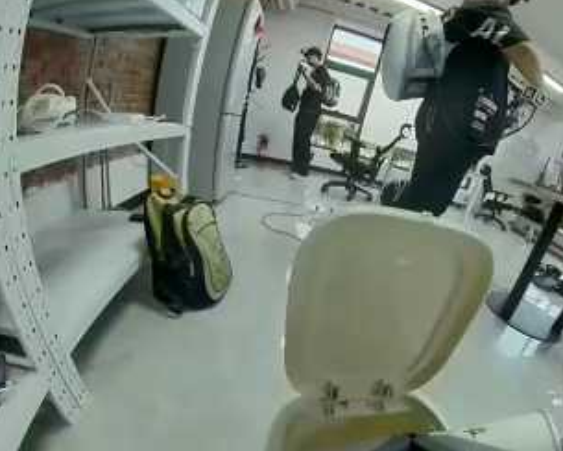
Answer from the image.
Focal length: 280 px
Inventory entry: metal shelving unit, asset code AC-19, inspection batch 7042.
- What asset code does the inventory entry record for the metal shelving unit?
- The recorded asset code is AC-19.
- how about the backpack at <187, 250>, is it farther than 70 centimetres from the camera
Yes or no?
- Yes
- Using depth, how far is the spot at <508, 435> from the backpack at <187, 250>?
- Around 103.0 centimetres, point to point.
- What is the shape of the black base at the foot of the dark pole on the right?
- Round, like a disc.
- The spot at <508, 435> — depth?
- Its depth is about 8.8 centimetres.
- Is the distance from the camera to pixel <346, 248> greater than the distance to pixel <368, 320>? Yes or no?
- No
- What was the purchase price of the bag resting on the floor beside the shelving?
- The photo cannot show that.
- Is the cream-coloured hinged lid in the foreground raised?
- Yes, it is raised.
